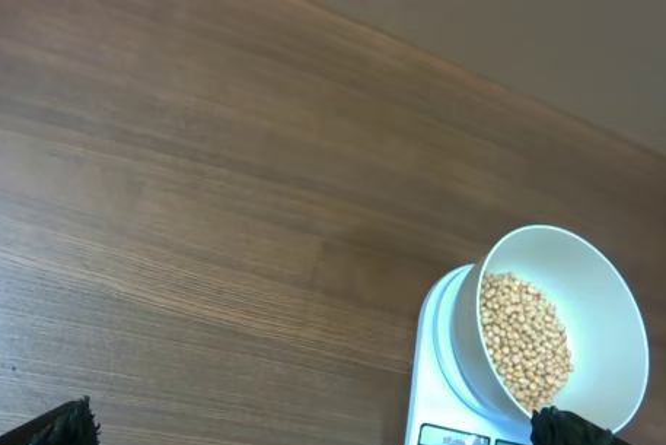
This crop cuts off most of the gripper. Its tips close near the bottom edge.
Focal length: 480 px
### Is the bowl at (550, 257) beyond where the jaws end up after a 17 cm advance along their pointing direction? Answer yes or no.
yes

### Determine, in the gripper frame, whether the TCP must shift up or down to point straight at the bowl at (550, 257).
down

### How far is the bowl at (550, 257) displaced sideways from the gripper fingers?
right 19.7 cm

